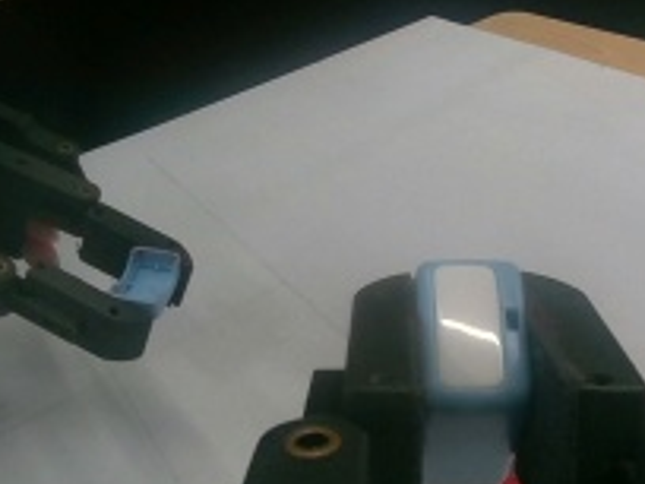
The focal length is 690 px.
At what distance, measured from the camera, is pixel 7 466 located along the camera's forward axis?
0.290 meters

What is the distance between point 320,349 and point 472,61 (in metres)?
0.317

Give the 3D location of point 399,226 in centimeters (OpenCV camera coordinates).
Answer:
(4.3, -0.8, 37.4)

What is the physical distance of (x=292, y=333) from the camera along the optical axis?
32.1cm

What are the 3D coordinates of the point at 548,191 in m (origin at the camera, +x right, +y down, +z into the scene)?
(0.126, -0.028, 0.373)

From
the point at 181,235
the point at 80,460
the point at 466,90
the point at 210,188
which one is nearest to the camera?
the point at 80,460

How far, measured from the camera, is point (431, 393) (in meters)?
0.085

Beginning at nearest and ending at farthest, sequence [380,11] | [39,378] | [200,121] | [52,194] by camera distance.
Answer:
[52,194], [39,378], [200,121], [380,11]

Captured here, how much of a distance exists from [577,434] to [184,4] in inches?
28.16

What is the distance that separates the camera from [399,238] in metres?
0.365

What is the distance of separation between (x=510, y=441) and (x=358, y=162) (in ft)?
1.180

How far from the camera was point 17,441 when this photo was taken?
11.86 inches

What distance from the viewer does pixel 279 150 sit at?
1.561 ft

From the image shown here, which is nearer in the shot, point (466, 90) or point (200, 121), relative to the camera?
point (466, 90)

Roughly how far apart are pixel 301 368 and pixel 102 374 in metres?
0.095

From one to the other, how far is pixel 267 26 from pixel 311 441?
76.3 centimetres

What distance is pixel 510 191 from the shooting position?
381 mm

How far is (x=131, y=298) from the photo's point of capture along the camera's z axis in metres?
0.224

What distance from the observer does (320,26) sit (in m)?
0.832

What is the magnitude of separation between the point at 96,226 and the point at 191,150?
10.19 inches

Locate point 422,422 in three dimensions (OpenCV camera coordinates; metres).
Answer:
(0.011, 0.020, 0.074)

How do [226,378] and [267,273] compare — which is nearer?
[226,378]

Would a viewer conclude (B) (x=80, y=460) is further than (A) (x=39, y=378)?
No
